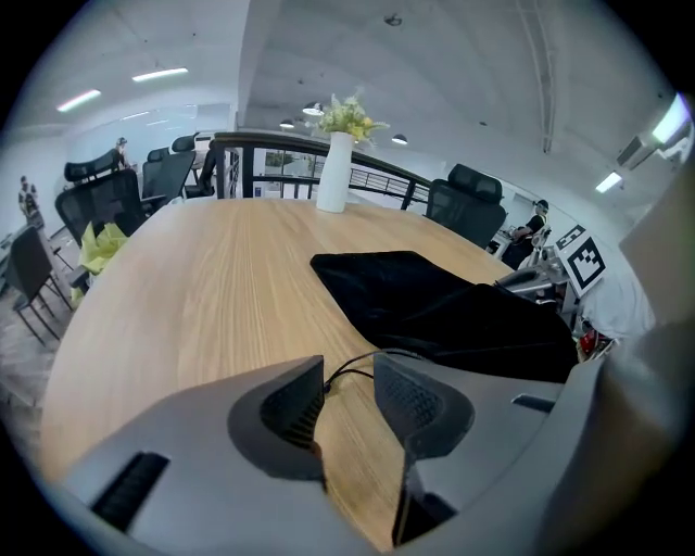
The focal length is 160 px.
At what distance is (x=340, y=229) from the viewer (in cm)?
38.1

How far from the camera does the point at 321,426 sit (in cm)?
8.7

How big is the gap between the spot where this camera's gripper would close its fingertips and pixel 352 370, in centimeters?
2.9

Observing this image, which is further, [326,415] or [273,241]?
[273,241]

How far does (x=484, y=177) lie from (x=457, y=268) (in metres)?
0.928

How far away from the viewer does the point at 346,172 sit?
1.485 feet

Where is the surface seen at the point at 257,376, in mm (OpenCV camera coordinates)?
(-41, 45, 62)

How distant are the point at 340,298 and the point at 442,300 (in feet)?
0.505

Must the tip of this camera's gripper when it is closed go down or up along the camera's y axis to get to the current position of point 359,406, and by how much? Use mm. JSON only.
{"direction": "down", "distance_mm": 43}

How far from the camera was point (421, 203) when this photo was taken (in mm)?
1666

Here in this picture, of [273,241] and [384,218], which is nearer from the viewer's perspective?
[273,241]

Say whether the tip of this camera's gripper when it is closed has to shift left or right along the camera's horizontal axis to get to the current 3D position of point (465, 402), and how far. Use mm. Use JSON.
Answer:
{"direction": "right", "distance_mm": 32}

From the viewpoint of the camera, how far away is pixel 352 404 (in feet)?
0.337

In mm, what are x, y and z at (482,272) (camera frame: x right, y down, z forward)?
(383, -13, 391)

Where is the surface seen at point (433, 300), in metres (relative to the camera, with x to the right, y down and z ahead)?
(0.125, 0.035, 0.222)

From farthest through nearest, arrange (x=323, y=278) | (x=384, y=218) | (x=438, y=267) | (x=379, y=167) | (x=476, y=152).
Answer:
(x=476, y=152), (x=379, y=167), (x=384, y=218), (x=438, y=267), (x=323, y=278)

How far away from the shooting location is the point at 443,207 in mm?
889

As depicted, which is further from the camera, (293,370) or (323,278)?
(323,278)

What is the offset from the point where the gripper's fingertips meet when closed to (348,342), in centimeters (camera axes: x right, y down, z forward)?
(-0.8, 0.8, 3.5)

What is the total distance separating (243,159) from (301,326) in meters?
0.974

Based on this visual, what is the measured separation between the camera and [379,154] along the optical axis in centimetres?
522.7

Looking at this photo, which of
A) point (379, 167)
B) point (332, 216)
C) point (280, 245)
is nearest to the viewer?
point (280, 245)

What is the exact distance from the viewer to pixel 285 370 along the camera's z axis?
2.75 inches

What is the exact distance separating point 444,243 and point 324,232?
0.416 meters

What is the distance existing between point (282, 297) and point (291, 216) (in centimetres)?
28.6

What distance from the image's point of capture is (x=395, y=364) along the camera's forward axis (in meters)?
0.078

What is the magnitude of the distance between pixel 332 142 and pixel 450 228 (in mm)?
852
